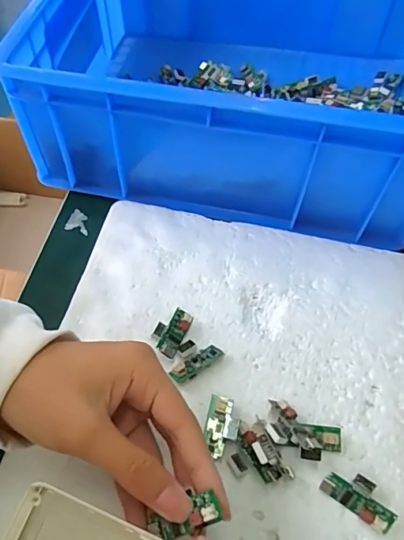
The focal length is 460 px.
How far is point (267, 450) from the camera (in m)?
0.274
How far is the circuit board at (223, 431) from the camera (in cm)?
29.4
